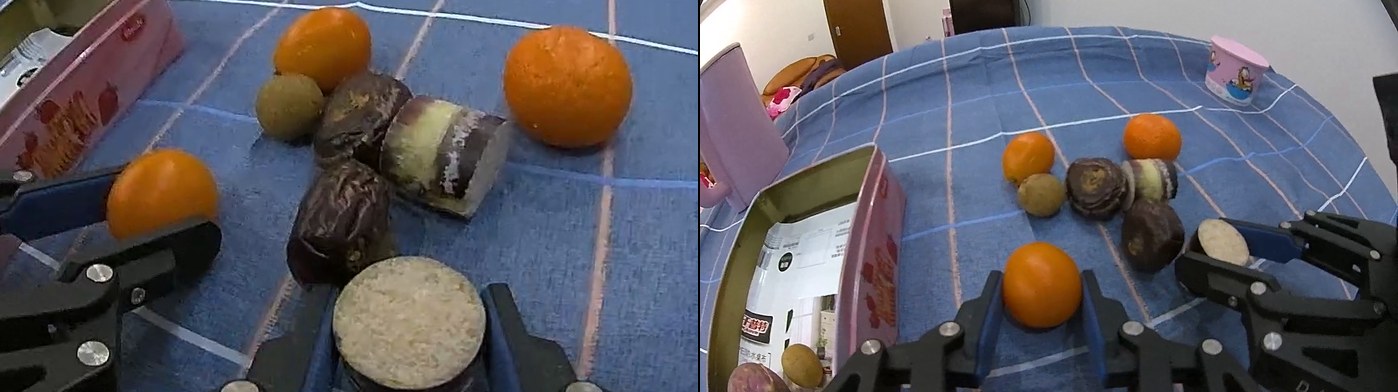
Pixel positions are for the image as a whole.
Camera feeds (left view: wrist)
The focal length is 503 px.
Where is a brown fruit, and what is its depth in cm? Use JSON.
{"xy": [288, 107], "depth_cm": 17.9}
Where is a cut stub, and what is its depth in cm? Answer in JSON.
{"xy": [409, 342], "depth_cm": 10.1}
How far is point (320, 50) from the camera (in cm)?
19.1
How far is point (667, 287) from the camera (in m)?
0.13
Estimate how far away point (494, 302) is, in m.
0.11
